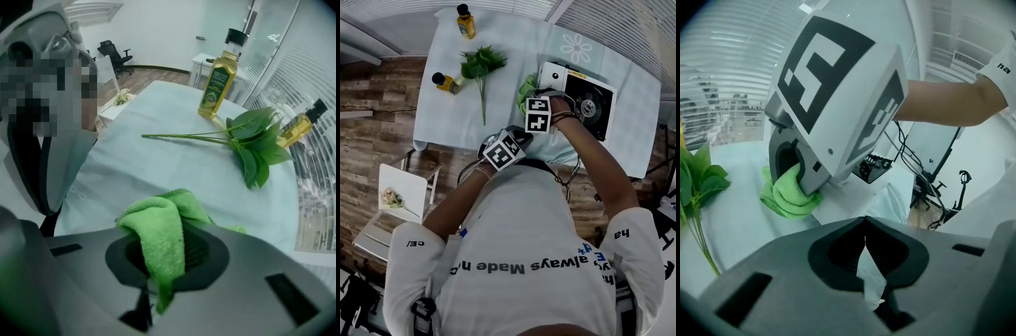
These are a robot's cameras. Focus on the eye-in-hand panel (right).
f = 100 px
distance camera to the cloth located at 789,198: 121mm
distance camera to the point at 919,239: 38mm
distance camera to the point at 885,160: 348mm
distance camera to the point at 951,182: 1572mm
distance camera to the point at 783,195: 120mm
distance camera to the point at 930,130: 985mm
